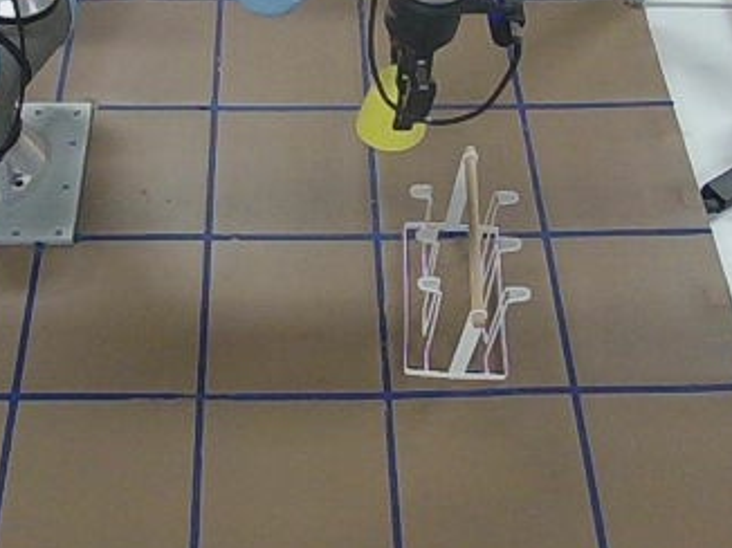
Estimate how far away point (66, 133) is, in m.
1.26
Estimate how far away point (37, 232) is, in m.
1.17
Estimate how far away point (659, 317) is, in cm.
111.1
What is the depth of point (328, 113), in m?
1.29
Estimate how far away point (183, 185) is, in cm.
122.6
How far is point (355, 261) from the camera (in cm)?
116.0
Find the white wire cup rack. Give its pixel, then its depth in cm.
(452, 266), 114.6 cm
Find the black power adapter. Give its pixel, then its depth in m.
(717, 194), 1.276 m
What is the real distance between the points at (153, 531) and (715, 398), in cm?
72.2
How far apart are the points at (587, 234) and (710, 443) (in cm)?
32.3
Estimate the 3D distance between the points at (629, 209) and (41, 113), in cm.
89.0
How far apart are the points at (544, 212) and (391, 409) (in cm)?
38.4
